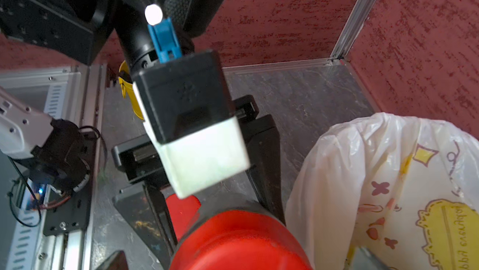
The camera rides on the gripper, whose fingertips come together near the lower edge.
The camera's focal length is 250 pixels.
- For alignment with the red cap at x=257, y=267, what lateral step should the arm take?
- 0.006 m right
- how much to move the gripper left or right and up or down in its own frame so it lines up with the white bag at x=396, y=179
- 0.183 m right, 0.091 m down
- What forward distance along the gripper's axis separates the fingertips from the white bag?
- About 0.170 m
